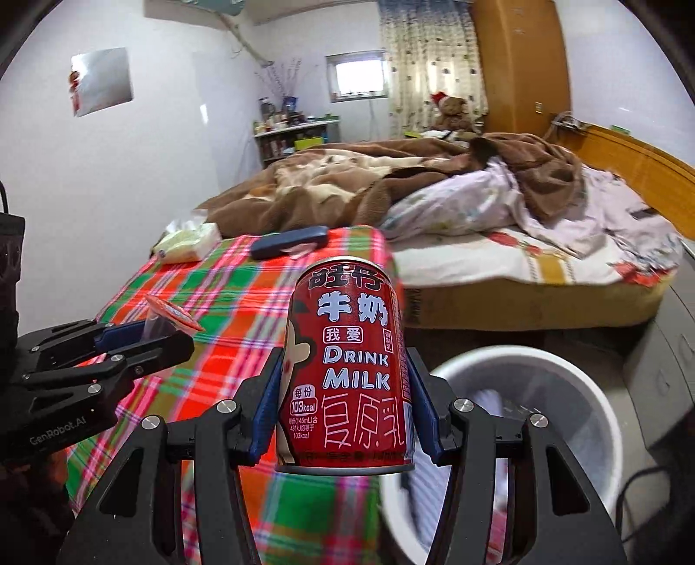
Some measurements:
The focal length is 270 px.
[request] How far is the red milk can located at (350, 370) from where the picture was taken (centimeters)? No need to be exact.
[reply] 8 cm
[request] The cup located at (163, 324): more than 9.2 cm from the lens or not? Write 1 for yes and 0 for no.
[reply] 1
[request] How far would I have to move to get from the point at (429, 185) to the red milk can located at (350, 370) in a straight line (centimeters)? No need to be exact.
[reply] 69 cm
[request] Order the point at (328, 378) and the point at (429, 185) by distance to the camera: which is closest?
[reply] The point at (328, 378)
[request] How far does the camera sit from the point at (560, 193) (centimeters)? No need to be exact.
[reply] 62 cm
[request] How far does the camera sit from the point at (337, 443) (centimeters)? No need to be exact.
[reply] 7 cm
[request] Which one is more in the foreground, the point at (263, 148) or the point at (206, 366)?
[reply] The point at (206, 366)
